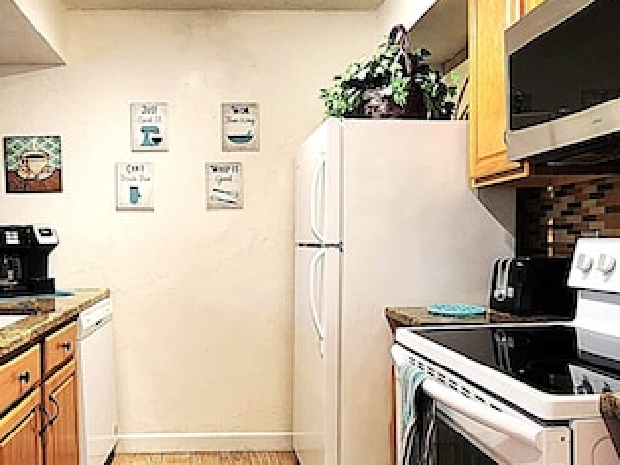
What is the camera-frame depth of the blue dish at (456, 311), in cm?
256.1
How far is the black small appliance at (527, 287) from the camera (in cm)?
243.9
